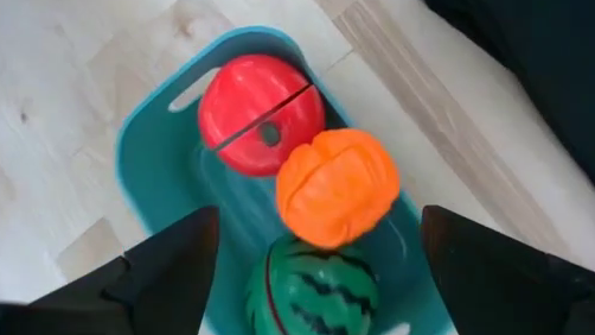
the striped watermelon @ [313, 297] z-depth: 0.160 metres
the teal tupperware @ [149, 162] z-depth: 0.188 metres
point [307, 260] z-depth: 0.167 metres
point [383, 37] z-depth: 0.212 metres
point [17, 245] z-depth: 0.258 metres
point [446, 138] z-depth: 0.205 metres
